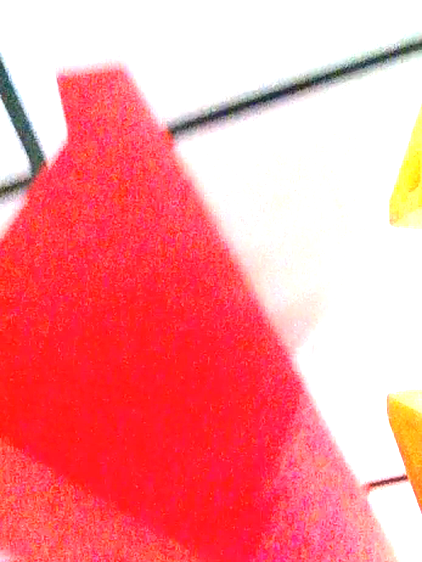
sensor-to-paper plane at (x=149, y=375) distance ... 4 inches.
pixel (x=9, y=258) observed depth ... 4 inches.
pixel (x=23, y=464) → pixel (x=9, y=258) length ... 2 inches.
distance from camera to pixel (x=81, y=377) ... 5 inches.
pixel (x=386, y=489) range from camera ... 5 inches.
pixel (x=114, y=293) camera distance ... 4 inches.
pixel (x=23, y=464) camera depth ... 5 inches.
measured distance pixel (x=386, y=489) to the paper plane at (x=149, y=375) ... 3 inches.
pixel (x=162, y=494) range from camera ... 5 inches.
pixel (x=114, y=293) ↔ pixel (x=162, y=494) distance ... 2 inches.
